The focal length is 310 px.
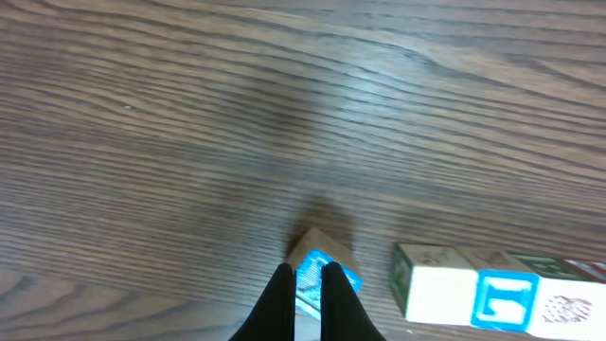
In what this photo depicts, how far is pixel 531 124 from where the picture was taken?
0.532 feet

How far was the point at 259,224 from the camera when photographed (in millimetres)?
171

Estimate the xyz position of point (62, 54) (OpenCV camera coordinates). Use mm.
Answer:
(-125, -60, 158)

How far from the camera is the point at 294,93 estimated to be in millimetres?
160

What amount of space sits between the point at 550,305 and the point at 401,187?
0.088 meters

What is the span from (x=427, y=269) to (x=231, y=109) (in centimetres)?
12.5

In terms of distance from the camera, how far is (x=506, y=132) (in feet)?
0.534

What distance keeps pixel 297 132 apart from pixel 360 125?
3.3 cm

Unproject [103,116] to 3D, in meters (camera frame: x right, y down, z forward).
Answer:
(-0.106, -0.029, 0.162)

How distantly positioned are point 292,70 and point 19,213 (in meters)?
0.171

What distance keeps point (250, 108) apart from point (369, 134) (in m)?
0.064

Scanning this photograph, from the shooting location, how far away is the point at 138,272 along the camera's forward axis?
0.576ft

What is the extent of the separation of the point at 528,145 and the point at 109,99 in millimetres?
225

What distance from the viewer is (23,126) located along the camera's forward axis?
163mm

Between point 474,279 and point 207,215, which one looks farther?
point 207,215

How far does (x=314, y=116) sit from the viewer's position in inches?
6.38

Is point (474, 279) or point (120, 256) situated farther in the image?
point (120, 256)

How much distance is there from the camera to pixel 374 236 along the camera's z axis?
0.172 metres

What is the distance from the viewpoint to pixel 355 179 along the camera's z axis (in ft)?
0.548

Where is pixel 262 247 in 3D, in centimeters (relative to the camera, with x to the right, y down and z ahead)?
(-2.3, 4.3, 17.3)
